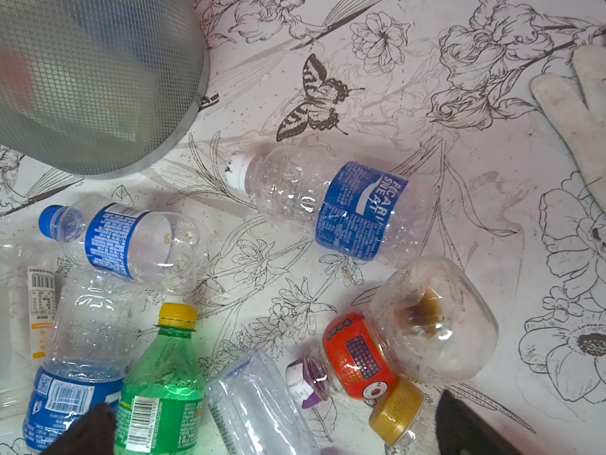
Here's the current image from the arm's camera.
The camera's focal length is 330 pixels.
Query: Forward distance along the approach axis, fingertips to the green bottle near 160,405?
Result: 94 millimeters.
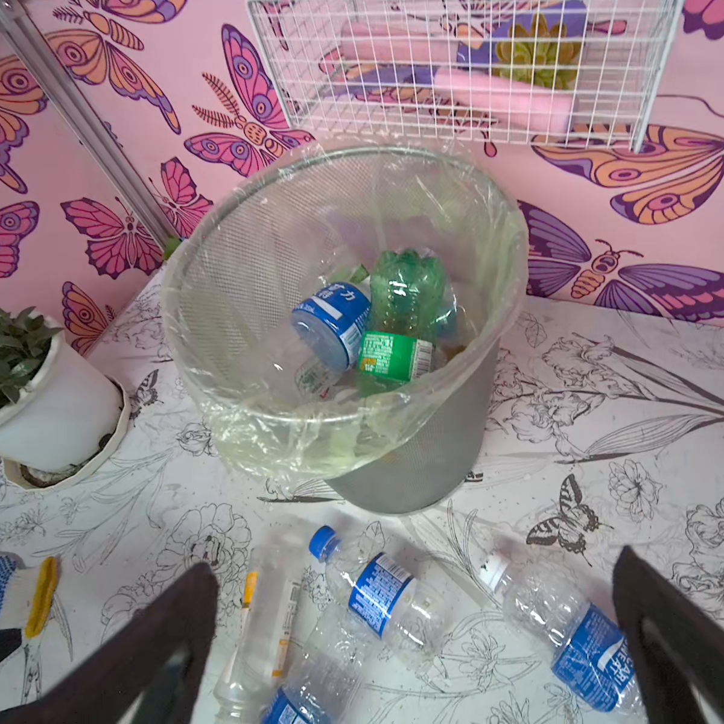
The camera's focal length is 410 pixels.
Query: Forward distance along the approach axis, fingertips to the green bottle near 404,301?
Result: 234 millimeters.
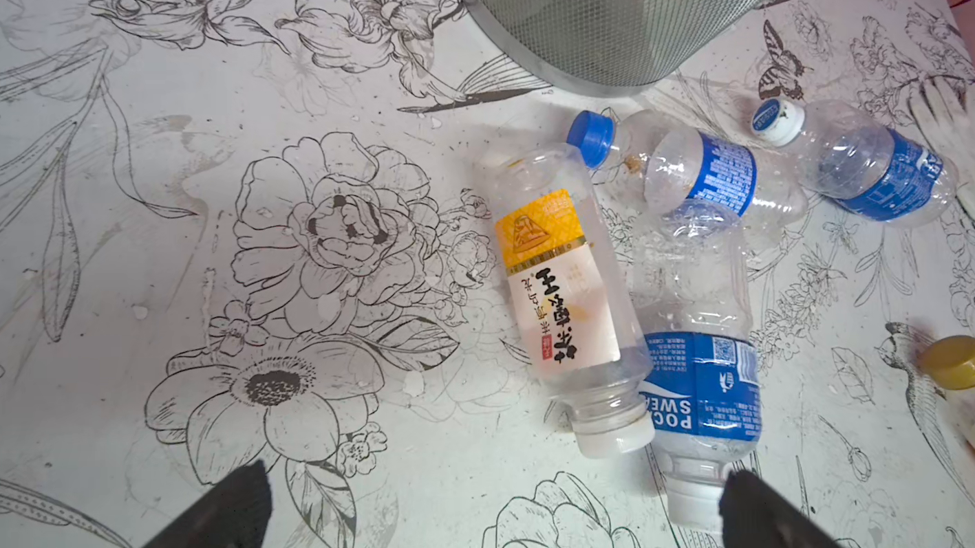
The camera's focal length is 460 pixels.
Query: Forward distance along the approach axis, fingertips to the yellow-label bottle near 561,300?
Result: 141 millimeters.
